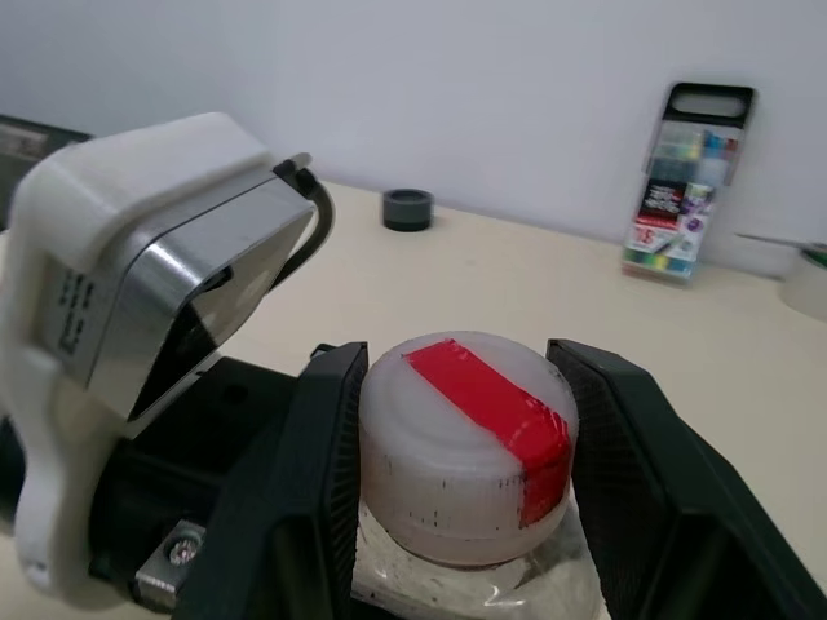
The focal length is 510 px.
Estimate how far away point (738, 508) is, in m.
0.062
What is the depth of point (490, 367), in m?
0.088
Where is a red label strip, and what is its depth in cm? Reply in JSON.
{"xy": [533, 432], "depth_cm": 7.6}
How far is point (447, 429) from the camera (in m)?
0.078
